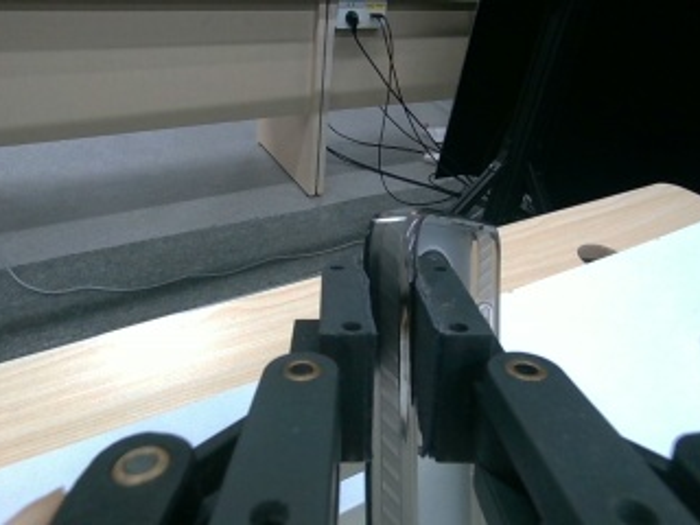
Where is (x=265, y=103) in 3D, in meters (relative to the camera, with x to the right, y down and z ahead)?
(-0.273, -0.514, 1.535)

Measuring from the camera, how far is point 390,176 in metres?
1.990

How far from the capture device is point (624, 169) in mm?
1203

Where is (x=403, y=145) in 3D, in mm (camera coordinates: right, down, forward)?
(250, -546, 2218)

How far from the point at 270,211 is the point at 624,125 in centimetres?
112.4

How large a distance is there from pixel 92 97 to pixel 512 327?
53.20 inches

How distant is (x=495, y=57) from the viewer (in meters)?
1.349

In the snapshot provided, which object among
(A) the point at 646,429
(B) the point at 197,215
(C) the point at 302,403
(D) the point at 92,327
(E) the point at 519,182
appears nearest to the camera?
(C) the point at 302,403

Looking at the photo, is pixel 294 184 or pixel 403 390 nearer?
pixel 403 390

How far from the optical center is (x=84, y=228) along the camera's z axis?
60.97 inches

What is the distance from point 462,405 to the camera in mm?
79

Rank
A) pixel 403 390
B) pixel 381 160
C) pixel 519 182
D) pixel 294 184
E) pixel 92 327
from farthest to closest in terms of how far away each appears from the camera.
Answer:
pixel 381 160 → pixel 294 184 → pixel 519 182 → pixel 92 327 → pixel 403 390

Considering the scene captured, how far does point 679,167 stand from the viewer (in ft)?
3.543

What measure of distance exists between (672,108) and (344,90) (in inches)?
37.60

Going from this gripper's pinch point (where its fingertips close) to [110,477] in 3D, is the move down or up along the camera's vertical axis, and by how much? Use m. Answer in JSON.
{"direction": "down", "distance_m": 0.017}

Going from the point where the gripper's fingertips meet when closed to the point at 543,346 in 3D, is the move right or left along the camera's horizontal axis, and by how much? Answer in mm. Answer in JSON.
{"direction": "right", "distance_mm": 127}

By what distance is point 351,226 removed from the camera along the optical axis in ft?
5.502

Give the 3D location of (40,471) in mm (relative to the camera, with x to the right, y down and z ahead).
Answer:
(-155, 105, 234)

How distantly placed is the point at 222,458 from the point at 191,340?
0.289m

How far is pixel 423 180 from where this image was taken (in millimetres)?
1973

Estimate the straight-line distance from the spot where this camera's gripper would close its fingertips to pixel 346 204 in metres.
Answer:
1.705

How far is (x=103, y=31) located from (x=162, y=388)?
124.7cm

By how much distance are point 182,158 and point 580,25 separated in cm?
152.5

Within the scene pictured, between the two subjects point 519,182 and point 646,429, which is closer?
point 646,429

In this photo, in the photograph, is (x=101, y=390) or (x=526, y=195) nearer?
(x=101, y=390)

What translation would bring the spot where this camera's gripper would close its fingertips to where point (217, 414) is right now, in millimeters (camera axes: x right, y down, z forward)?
(-84, 79, 156)

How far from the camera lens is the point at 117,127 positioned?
1.370 m
